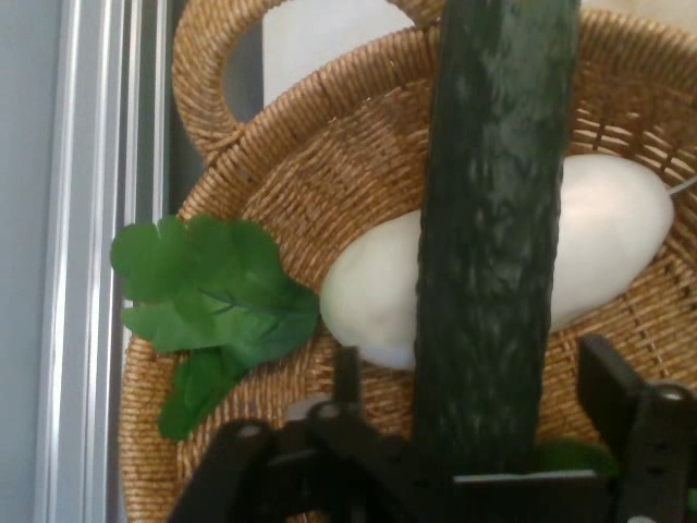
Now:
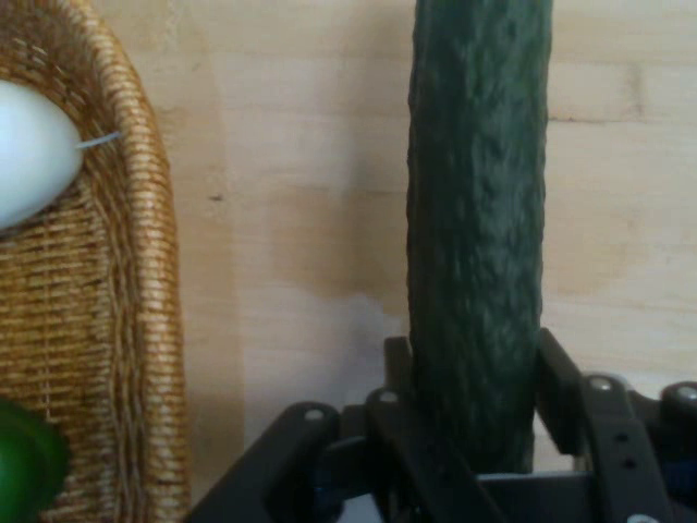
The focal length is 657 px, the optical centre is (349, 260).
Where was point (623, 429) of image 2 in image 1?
on the gripper
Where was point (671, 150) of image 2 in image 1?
out of view
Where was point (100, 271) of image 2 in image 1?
out of view
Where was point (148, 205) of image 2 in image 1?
out of view
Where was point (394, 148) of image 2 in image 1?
out of view
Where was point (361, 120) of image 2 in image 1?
out of view
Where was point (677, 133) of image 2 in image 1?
out of view
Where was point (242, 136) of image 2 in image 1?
out of view
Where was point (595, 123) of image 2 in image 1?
out of view
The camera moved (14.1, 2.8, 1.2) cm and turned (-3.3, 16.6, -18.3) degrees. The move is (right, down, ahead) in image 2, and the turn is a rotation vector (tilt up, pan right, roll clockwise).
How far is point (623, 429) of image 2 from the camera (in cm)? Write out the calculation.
Same point in image 1: it moves with the camera, so can't triangulate
Depth ≈ 11.3 cm
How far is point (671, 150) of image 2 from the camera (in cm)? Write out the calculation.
Same point in image 1: out of view, so can't triangulate
Depth ≈ 25.1 cm
